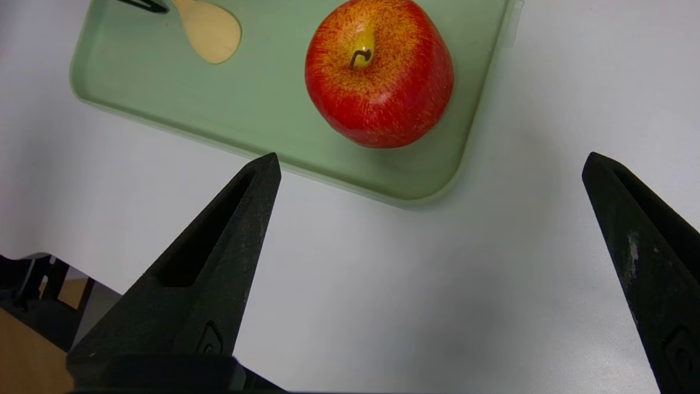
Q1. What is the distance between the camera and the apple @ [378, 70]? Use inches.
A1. That's 7.4 inches.

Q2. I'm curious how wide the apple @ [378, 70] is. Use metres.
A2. Approximately 0.070 metres.

